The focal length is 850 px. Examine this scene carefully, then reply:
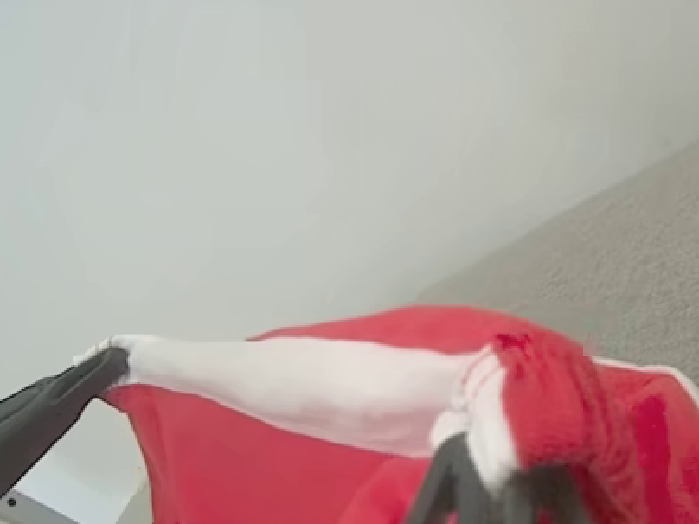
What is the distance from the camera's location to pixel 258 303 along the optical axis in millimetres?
778

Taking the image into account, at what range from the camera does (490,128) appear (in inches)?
22.96

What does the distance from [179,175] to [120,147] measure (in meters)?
0.045

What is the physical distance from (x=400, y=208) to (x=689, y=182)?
392 millimetres

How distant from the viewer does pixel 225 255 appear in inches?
29.52

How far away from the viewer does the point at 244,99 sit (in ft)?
2.088

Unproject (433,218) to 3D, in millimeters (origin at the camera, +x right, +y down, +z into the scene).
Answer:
(63, -32, 651)

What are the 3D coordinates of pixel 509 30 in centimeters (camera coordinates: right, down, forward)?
(9.7, -13.6, 53.3)

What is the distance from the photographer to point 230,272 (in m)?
0.760

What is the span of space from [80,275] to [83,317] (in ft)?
0.188

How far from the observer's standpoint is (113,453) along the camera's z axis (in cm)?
107.1

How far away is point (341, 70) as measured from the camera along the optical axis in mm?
594

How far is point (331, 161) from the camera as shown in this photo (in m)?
0.648

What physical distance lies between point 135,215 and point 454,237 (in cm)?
26.1

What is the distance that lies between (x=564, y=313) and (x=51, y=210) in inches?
22.97

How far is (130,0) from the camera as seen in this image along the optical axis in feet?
2.027

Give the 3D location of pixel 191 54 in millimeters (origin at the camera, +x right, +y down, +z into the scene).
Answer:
(-98, -132, 630)
